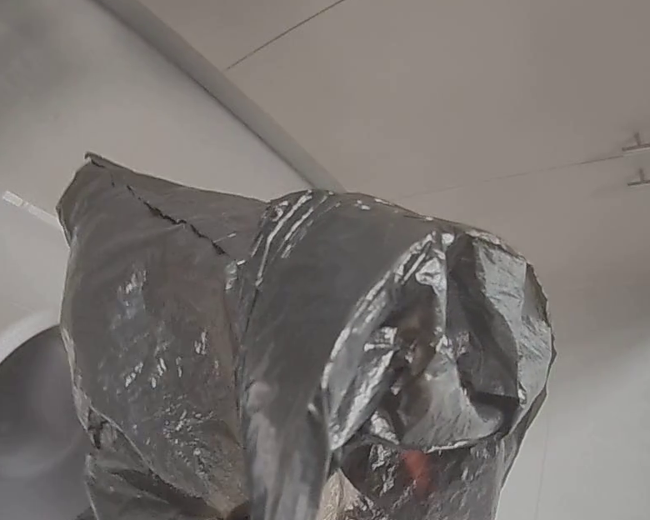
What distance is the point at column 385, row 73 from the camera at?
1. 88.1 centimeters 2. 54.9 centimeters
2.
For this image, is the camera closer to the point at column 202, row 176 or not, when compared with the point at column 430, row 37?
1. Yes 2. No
2.
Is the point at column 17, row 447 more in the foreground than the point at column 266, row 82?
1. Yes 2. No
1.
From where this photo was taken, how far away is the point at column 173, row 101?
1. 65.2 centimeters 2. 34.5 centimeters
1.
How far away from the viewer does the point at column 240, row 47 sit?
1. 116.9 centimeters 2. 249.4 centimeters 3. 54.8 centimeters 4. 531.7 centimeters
3.
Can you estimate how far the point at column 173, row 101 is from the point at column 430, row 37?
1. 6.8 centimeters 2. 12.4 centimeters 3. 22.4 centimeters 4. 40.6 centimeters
4.
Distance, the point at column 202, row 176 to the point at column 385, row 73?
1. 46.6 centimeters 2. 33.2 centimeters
2.
